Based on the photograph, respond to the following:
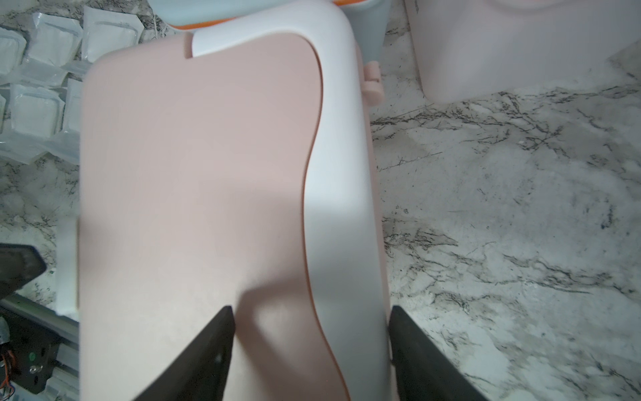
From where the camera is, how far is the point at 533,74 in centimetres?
20.1

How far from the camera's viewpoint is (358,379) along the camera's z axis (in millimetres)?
81

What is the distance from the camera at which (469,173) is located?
0.709 ft

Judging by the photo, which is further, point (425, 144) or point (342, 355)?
point (425, 144)

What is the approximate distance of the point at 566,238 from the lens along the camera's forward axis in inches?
7.86

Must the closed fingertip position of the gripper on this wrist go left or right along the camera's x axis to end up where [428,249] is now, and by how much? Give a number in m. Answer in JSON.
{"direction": "right", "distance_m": 0.113}

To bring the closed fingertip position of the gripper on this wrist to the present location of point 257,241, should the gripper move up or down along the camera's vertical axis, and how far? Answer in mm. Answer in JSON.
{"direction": "up", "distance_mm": 33}

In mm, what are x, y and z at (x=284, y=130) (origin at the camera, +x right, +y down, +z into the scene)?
(-12, -25, 93)

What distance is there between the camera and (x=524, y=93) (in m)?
0.21

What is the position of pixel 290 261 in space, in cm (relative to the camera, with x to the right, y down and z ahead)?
(-0.9, 2.5, 8.9)

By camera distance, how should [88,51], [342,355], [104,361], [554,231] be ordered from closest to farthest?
[342,355], [104,361], [554,231], [88,51]

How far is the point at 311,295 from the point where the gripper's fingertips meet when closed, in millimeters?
18

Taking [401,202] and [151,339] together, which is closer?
[151,339]

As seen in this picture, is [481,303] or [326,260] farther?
[481,303]

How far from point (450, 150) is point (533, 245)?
4.27 inches

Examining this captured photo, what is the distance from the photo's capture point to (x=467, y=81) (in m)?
0.21

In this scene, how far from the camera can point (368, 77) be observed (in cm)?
9.5

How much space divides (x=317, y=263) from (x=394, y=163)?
0.568 feet

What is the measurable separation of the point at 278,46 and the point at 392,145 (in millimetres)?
167

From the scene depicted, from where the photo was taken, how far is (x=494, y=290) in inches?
8.16

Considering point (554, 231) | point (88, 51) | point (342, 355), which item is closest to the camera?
point (342, 355)

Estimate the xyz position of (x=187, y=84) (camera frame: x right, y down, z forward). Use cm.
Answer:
(-5.8, -4.8, 10.4)

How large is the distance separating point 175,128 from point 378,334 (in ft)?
0.39

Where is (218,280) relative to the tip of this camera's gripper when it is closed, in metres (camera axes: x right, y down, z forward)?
(-0.040, -0.017, 0.000)

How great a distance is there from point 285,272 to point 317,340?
0.086ft

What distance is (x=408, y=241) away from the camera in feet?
0.73
